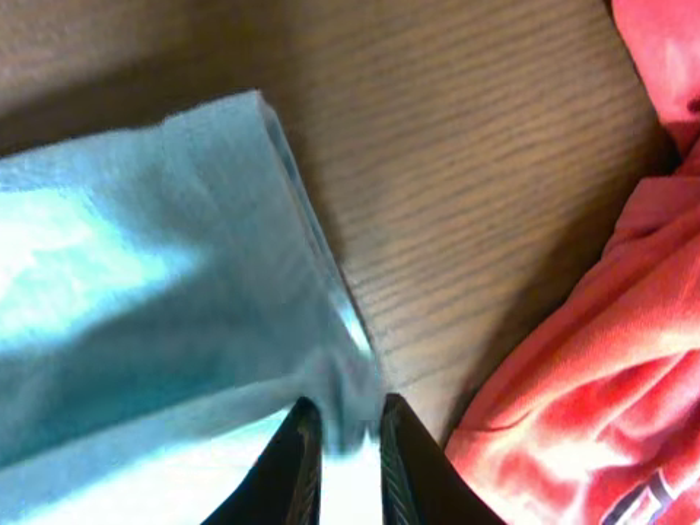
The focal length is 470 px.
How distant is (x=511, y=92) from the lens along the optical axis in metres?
0.149

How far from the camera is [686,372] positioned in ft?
0.575

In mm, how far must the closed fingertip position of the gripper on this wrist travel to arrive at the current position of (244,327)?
60

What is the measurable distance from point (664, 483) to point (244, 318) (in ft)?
0.604

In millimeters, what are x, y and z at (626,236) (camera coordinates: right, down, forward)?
(102, -9, 173)

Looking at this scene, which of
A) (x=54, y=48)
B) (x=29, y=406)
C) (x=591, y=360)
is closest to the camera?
(x=54, y=48)

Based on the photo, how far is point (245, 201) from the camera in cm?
13.3

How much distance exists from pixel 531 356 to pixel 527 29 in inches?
4.48

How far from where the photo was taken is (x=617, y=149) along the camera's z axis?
16.7 centimetres

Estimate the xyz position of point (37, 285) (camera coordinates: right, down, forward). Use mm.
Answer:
(-86, 6, 128)

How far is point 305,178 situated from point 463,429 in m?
0.121

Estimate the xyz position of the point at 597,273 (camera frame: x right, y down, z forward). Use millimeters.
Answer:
(92, 4, 175)

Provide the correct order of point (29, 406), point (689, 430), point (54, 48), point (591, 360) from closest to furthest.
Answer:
point (54, 48), point (29, 406), point (591, 360), point (689, 430)

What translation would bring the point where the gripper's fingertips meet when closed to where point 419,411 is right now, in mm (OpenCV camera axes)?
(29, 26, 97)

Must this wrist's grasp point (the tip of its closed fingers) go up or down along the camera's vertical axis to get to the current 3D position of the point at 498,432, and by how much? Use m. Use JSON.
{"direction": "down", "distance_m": 0.030}

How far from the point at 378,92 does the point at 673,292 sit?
11.2 centimetres

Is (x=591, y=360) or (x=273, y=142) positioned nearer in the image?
(x=273, y=142)

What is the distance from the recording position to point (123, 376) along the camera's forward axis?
141mm

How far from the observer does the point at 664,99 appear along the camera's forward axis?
0.505 feet

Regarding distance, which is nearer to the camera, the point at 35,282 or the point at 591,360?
the point at 35,282

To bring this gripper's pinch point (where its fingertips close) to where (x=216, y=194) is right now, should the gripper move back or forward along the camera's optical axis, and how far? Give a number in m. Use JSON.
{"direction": "forward", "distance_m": 0.036}

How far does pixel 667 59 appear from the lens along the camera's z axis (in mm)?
143

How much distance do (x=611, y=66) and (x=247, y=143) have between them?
12.1 centimetres

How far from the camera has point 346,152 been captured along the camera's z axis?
143mm

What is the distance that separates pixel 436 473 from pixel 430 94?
0.112 meters

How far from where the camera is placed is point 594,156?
0.543 feet

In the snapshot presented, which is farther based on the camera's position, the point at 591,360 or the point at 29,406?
the point at 591,360
